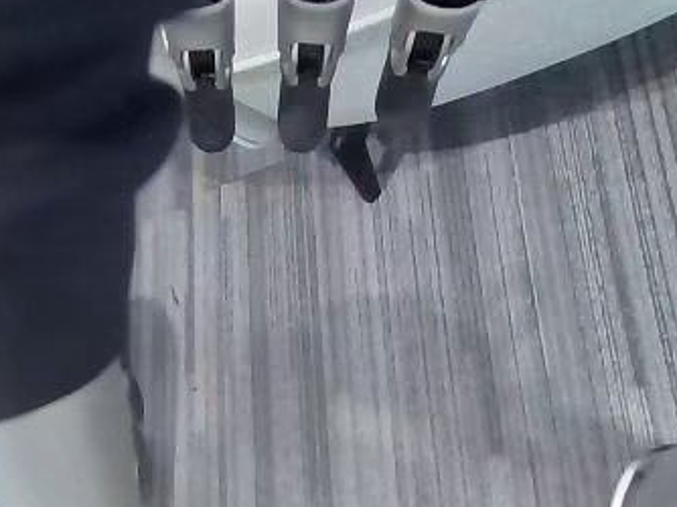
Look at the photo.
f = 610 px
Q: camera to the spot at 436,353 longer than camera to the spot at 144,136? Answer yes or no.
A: yes
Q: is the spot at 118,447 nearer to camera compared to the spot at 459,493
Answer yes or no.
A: yes
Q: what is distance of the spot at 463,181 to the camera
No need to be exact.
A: The spot at 463,181 sits about 28 inches away.
